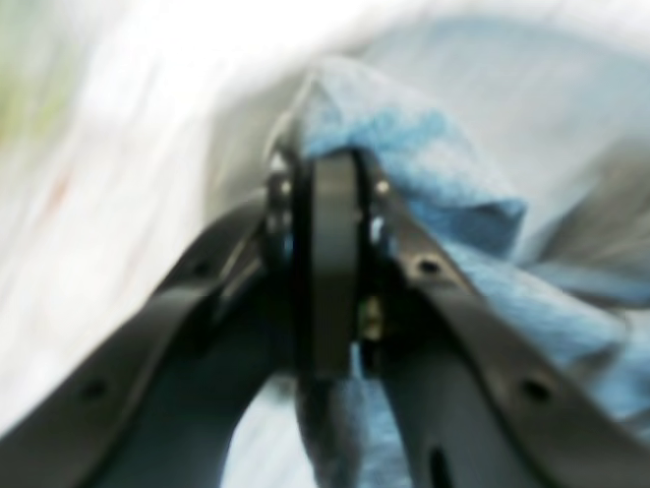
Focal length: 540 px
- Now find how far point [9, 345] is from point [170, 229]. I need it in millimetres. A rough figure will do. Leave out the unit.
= 89
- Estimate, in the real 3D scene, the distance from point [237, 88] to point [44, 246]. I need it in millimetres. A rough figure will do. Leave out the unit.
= 126
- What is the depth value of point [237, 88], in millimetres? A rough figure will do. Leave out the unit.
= 284
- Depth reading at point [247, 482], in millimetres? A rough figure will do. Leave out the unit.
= 242
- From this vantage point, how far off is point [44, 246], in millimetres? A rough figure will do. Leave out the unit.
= 257
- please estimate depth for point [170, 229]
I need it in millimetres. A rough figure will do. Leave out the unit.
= 263
